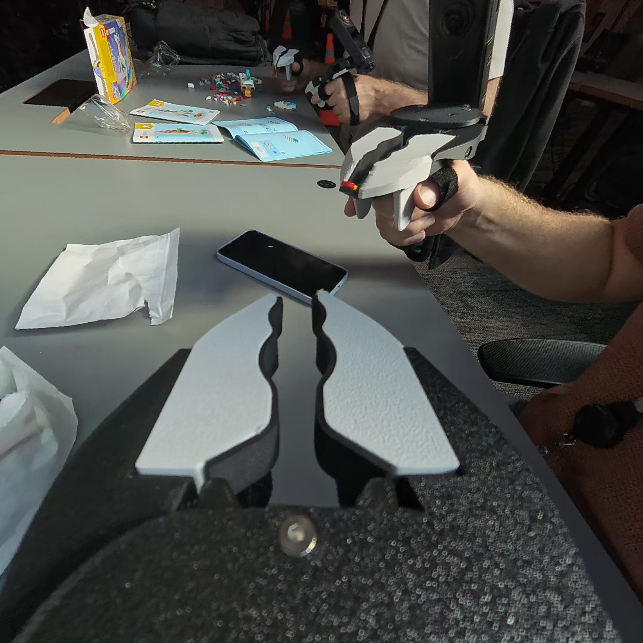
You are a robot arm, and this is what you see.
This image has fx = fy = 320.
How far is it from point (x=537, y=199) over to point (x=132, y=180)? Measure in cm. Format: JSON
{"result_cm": 279.9}
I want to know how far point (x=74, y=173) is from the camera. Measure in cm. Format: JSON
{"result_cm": 47.2}
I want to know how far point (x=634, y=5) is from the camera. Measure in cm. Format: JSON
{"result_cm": 376.5}
